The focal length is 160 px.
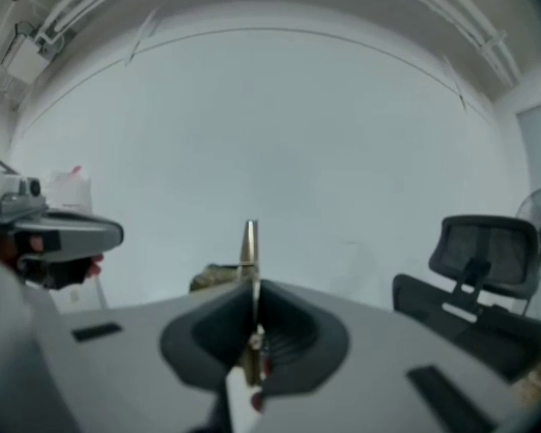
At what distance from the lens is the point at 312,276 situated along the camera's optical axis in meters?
0.602

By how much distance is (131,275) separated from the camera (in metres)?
0.572

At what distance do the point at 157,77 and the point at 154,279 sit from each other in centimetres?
102.9

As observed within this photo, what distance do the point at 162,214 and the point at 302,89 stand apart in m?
0.812

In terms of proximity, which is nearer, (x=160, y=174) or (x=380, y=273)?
(x=160, y=174)

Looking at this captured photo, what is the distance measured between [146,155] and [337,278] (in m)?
0.981

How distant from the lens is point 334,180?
23.02 inches

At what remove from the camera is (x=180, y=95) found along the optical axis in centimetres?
53.1

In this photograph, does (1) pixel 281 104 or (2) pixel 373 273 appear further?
(2) pixel 373 273

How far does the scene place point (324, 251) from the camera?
599mm

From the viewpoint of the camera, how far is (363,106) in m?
0.570

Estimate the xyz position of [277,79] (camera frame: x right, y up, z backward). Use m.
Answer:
(0.040, 0.608, -0.548)

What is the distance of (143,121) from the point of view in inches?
20.83

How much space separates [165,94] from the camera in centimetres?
52.6

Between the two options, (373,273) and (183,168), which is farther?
(373,273)

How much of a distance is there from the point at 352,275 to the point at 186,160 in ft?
2.763

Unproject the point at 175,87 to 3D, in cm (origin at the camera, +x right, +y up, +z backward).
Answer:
(-44.9, 61.7, -52.6)
